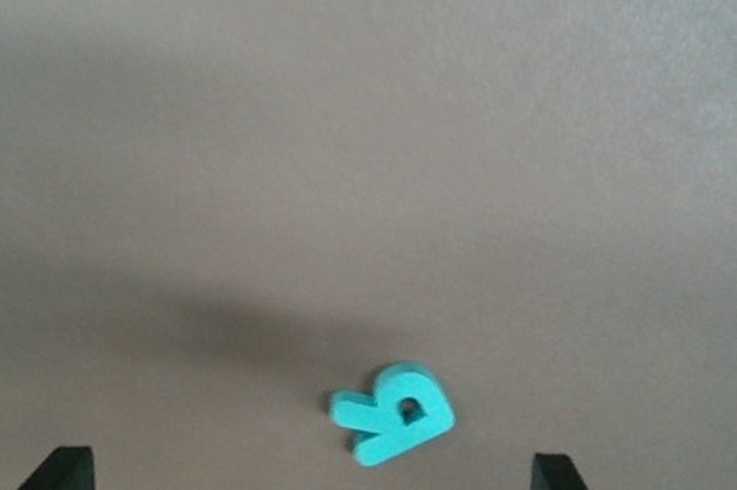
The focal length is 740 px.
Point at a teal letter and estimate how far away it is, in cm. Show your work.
Location: (394, 412)
Endpoints: (352, 431), (442, 386)
Size in pixels = √((442 - 352)² + (431 - 386)²) = 101 px
Actual size ≈ 3.2 cm
Depth = focal length · actual size / size in pixels = 740 · 3.2 / 101 = 23.4 cm
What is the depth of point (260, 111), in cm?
22.1
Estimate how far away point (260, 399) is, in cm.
24.2
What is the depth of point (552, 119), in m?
0.22
